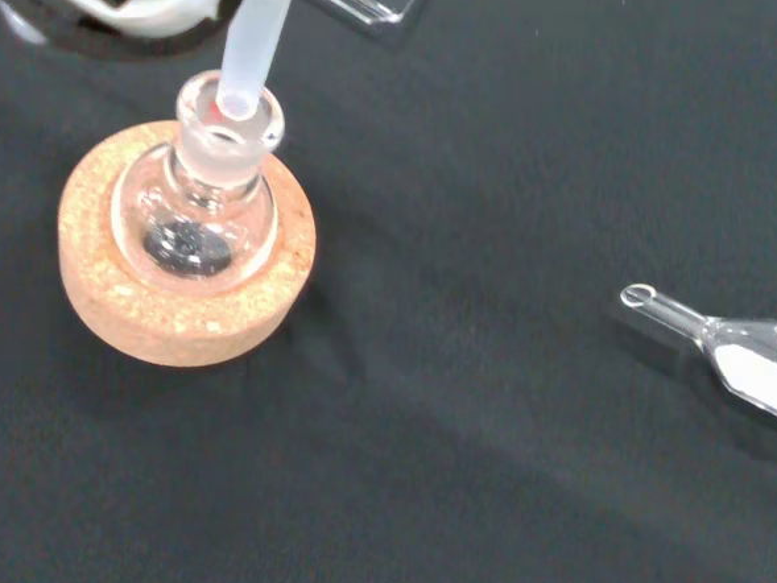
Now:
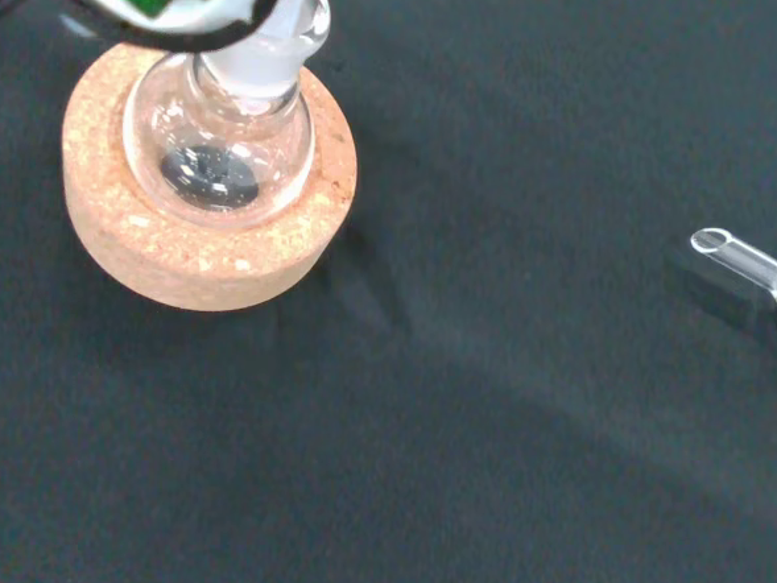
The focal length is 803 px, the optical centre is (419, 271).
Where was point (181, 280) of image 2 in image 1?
[159, 340]
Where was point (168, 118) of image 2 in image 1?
[149, 201]
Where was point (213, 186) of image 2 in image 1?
[188, 258]
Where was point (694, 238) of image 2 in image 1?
[623, 293]
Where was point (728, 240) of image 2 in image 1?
[653, 295]
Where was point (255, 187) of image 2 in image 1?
[226, 258]
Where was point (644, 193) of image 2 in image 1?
[580, 254]
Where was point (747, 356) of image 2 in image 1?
[674, 400]
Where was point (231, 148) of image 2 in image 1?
[205, 226]
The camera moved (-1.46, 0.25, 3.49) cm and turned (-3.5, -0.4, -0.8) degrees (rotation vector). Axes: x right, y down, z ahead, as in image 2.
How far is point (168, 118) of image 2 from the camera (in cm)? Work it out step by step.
In image 1: (149, 201)
Lens distortion: small
With the camera's turn undone = (149, 201) rotated by (3.5, 0.4, 0.8) degrees = (155, 148)
Disparity in y = 148 − 118 = 30 px
Pixels from centre = 148 − 271 = -123 px
Depth = (focal length × move down − pixels from centre × move ahead) / disparity = (803 × 0.25 − (-123) × 3.49) / 30 = (200.75 − (-429.27)) / 30 = 630.02 / 30 = 21.0 cm
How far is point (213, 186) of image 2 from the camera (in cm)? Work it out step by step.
In image 1: (188, 258)
Lens distortion: small
With the camera's turn undone = (188, 258) rotated by (3.5, 0.4, 0.8) degrees = (194, 206)
Disparity in y = 206 − 186 = 20 px
Pixels from centre = 206 − 271 = -65 px
Depth = (focal length × move down − pixels from centre × move ahead) / disparity = (803 × 0.25 − (-65) × 3.49) / 20 = (200.75 − (-226.85)) / 20 = 427.6 / 20 = 21.4 cm
